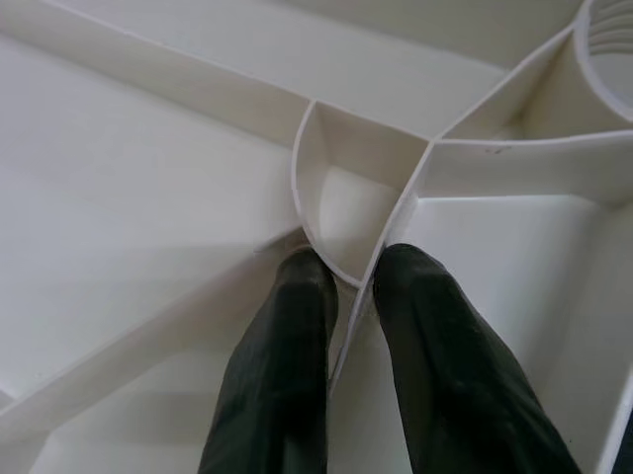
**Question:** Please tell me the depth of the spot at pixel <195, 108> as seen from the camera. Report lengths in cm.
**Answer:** 14.0 cm.

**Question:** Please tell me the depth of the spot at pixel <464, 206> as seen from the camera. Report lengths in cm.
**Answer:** 11.3 cm.

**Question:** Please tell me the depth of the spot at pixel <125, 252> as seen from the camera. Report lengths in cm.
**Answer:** 12.7 cm.

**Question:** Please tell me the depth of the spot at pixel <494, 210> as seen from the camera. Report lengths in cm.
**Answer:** 11.3 cm.

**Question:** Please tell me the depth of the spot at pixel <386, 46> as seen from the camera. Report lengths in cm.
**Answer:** 12.9 cm.

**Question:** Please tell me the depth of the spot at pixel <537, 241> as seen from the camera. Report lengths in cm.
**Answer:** 10.8 cm.

